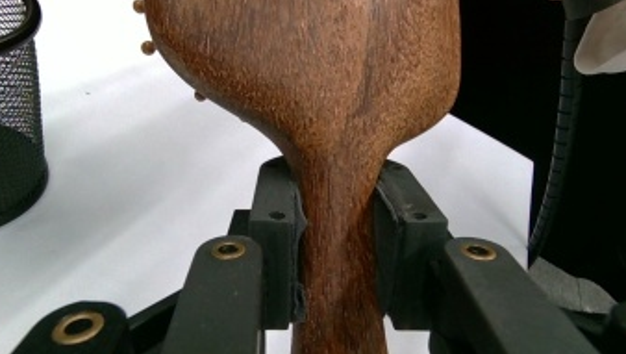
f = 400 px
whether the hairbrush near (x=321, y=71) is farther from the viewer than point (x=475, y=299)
yes

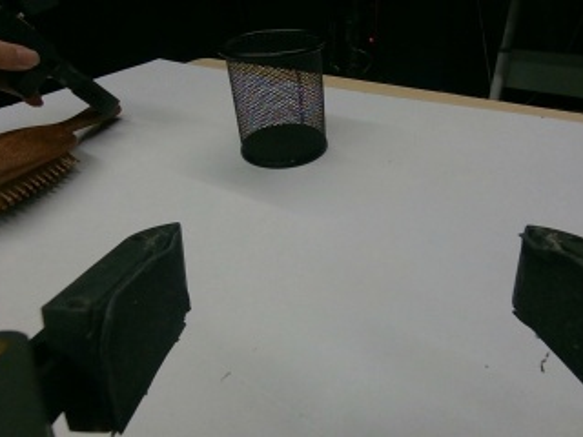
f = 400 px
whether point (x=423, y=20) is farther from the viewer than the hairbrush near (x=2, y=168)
yes

